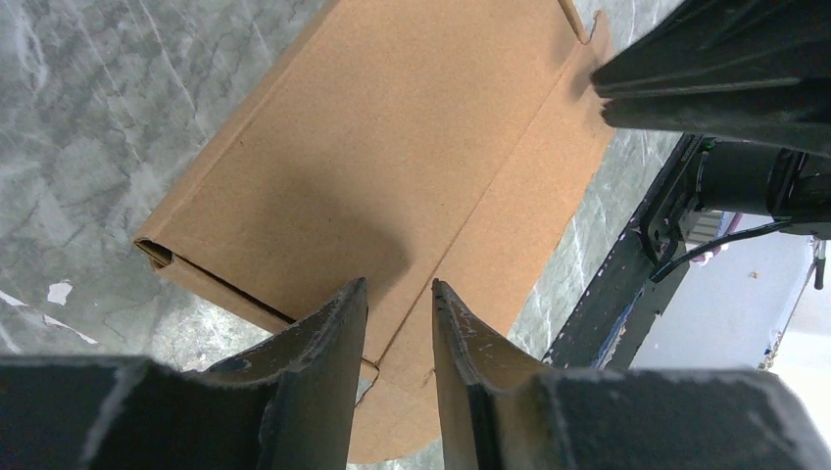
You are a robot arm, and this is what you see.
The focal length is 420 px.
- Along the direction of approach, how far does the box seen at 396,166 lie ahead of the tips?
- 3.2 centimetres along the approach axis.
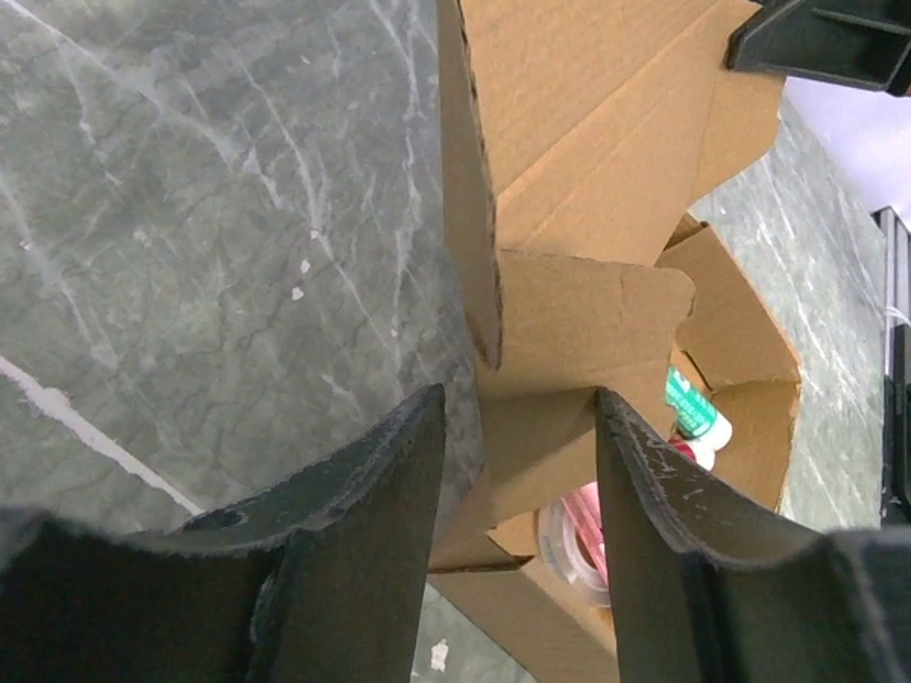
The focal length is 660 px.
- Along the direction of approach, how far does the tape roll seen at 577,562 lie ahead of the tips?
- 0.5 centimetres along the approach axis.
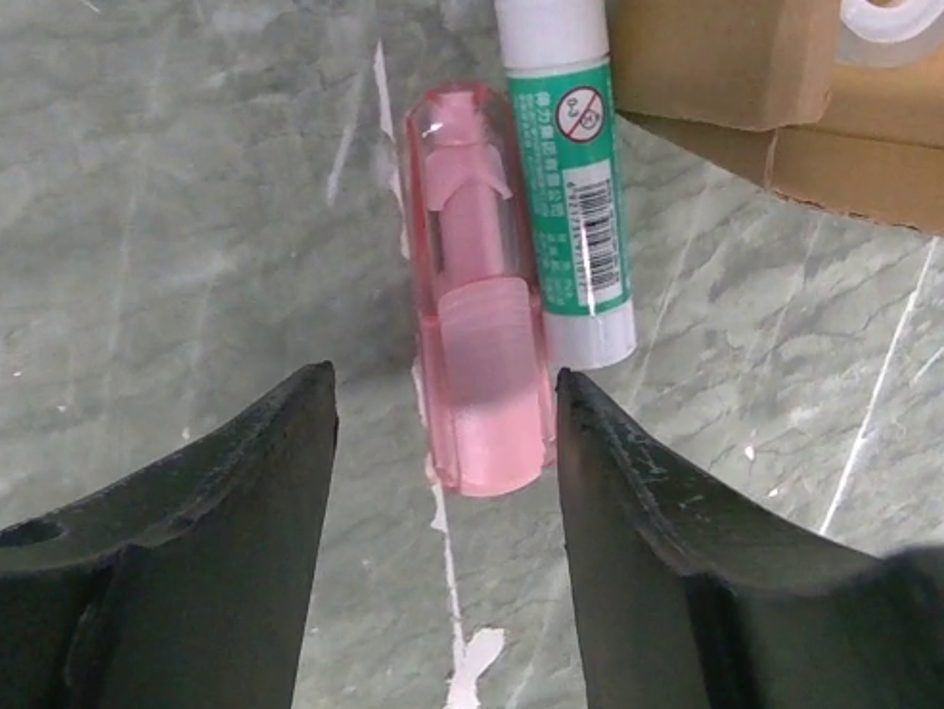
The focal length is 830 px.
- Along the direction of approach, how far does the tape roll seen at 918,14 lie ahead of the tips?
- 7.8 centimetres along the approach axis.
